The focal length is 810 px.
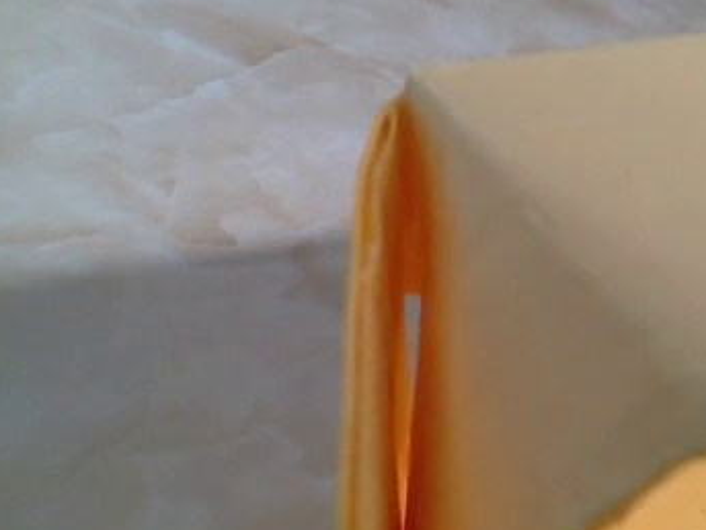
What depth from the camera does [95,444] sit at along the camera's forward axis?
0.456ft

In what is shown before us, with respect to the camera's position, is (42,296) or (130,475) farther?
(42,296)

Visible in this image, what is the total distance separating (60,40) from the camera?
22.0 centimetres

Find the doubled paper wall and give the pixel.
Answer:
[442, 422]

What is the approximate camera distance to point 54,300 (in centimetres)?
15.8

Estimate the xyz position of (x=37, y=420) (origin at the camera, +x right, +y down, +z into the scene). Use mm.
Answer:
(-53, 26, 140)

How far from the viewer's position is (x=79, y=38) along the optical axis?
22.2 centimetres

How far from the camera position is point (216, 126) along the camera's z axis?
8.31 inches

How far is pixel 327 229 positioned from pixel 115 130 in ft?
0.185

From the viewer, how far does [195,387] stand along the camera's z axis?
0.153 metres

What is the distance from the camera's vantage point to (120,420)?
0.471 ft

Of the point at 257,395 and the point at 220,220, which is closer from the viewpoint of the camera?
the point at 257,395

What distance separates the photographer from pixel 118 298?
0.163 metres

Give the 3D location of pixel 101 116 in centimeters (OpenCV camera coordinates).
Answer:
(-6.1, -3.6, 20.2)

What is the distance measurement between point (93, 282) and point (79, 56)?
0.080 meters

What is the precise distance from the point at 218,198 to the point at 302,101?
0.167 ft

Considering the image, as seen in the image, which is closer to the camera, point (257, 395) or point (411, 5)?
point (257, 395)
